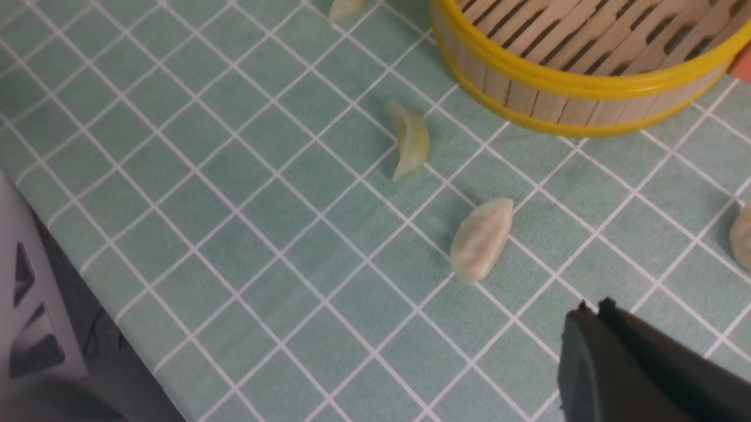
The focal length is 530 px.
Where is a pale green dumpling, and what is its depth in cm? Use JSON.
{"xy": [413, 136], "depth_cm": 36.9}
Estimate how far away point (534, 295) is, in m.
0.345
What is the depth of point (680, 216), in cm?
35.1
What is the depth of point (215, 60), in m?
0.427
